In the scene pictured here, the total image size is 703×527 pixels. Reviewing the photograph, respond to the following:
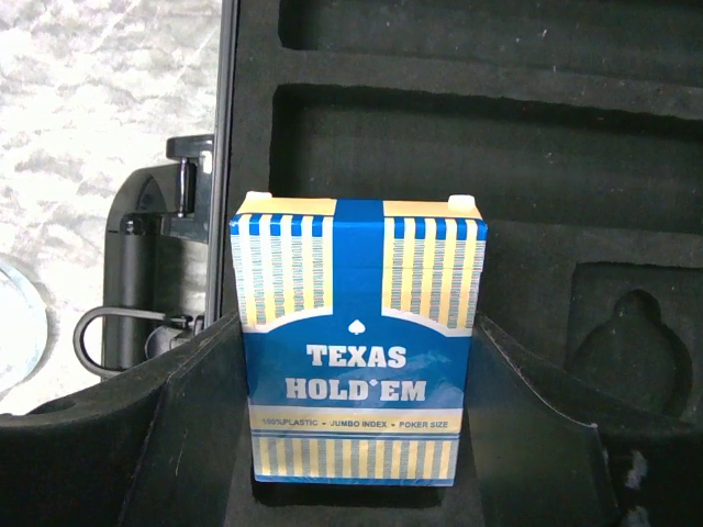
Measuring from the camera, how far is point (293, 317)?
0.424 ft

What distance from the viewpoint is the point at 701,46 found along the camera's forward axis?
7.11 inches

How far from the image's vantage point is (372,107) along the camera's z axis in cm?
17.7

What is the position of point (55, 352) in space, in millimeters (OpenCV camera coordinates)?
(-131, 40, 217)

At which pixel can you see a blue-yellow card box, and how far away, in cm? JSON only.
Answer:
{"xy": [356, 264], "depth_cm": 12.1}

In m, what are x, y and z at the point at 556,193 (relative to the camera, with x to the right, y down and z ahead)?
(0.080, -0.027, 0.182)

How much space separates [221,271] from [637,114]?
154mm

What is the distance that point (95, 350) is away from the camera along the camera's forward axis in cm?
21.7

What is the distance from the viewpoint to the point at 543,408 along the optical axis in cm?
7.4

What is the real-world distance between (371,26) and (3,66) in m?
0.160

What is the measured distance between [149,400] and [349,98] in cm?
12.5

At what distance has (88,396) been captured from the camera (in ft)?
0.273

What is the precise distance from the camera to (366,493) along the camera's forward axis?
17.2 centimetres

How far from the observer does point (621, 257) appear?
0.162 m

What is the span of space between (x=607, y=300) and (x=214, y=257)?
0.144 m

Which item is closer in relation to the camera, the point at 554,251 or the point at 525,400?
the point at 525,400

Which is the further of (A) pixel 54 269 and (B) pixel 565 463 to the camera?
(A) pixel 54 269

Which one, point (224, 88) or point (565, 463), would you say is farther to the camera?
point (224, 88)
